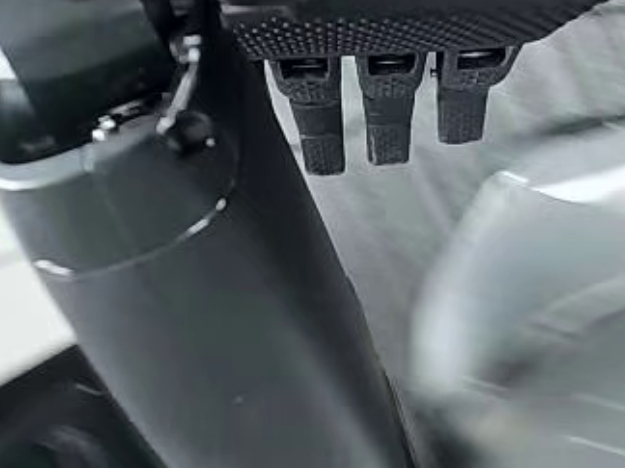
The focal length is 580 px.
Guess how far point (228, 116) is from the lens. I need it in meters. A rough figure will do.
approx. 0.06 meters

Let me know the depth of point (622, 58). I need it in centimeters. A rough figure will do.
approx. 59 centimeters

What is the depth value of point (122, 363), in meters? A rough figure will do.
approx. 0.07 meters

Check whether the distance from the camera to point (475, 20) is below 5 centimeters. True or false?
false

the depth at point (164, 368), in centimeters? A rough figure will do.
approx. 7 centimeters

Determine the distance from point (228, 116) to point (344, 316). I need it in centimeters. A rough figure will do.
approx. 3 centimeters

